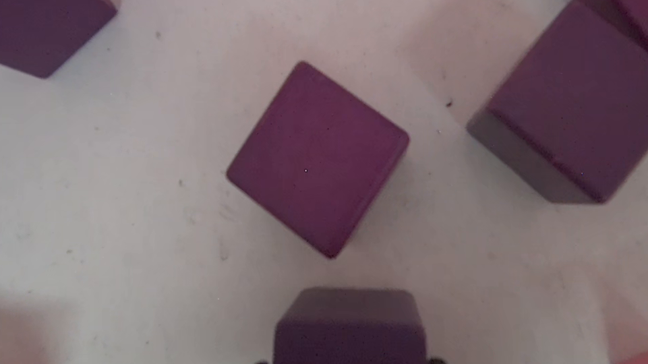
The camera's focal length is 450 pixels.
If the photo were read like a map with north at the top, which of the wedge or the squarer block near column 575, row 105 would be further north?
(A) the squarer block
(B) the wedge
B
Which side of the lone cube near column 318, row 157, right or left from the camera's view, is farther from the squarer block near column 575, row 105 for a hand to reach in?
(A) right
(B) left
B
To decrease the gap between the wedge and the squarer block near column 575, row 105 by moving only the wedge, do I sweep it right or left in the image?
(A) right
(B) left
A
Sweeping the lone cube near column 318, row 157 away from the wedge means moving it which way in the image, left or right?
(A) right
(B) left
A
